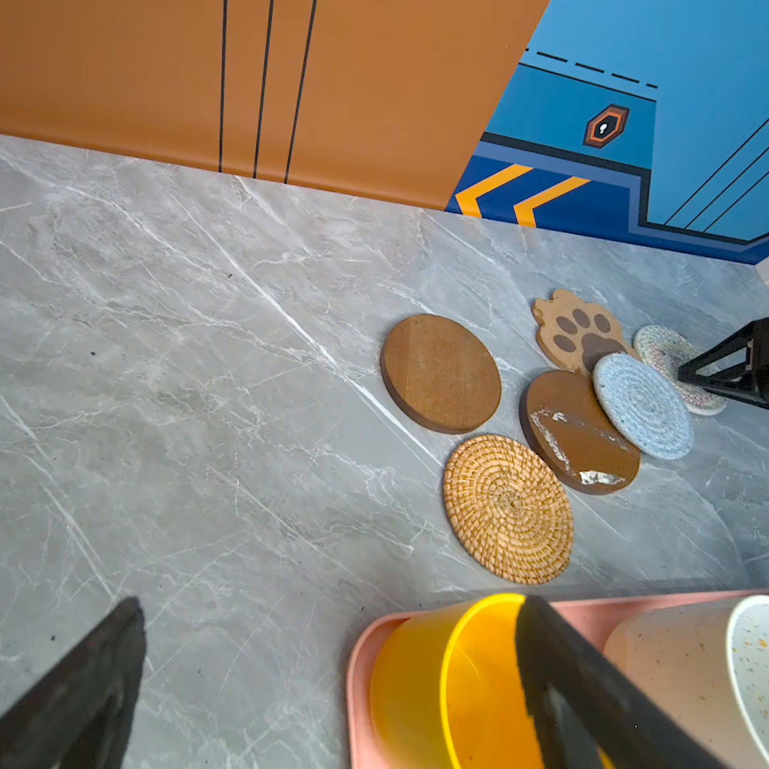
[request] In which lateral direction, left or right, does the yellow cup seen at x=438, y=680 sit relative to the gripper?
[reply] Right
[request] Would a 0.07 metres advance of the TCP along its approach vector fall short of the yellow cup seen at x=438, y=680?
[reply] No
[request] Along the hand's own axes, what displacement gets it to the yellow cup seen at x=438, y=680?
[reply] 0.044 metres right; 0.093 metres down; 0.043 metres forward
